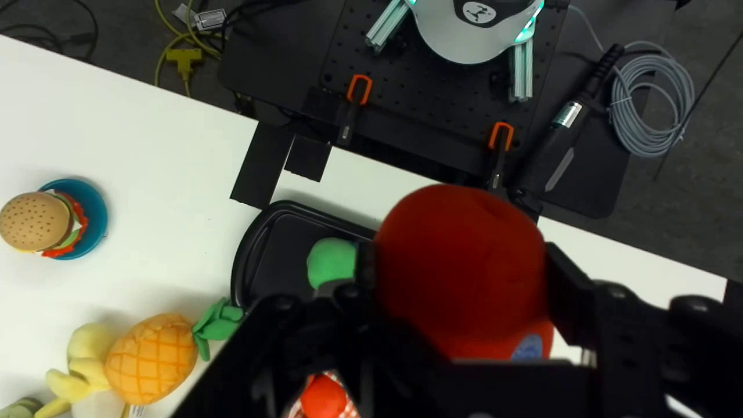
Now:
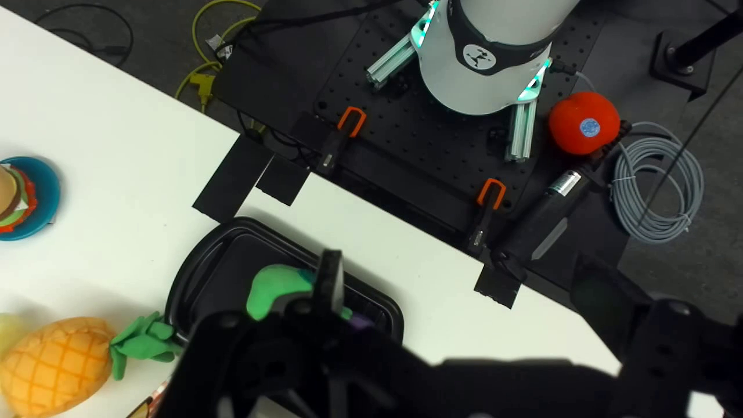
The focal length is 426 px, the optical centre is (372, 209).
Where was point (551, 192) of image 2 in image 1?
[555, 126]
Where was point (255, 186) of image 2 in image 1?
[284, 168]
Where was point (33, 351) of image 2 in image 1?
[131, 351]
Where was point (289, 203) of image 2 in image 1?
[318, 179]
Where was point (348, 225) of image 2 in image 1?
[376, 190]
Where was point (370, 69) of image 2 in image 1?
[369, 34]
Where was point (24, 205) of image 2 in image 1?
[78, 225]
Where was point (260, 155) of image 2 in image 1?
[280, 138]
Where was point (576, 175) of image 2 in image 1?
[576, 106]
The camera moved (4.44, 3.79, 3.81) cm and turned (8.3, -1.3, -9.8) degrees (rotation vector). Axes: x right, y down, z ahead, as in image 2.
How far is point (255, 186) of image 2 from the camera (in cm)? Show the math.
In image 1: (284, 168)
Lens distortion: small
With the camera's turn undone = (284, 168) rotated by (-8.3, 1.3, 9.8) degrees = (297, 216)
Disparity in x = 297 - 255 = 42 px
Pixels from centre = 297 - 372 = -75 px
Depth = (focal length * move right - pixels from centre * move ahead) / disparity = (426 * 4.44 - (-75) * 3.81) / 42 = (1891.44 - (-285.75)) / 42 = 2177.19 / 42 = 51.8 cm
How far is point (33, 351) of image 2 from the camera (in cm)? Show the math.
In image 1: (131, 351)
Lens distortion: small
With the camera's turn undone = (131, 351) rotated by (-8.3, 1.3, 9.8) degrees = (104, 375)
Disparity in x = 104 - 33 = 71 px
Pixels from centre = 104 - 372 = -268 px
Depth = (focal length * move right - pixels from centre * move ahead) / disparity = (426 * 4.44 - (-268) * 3.81) / 71 = (1891.44 - (-1021.08)) / 71 = 2912.52 / 71 = 41.0 cm
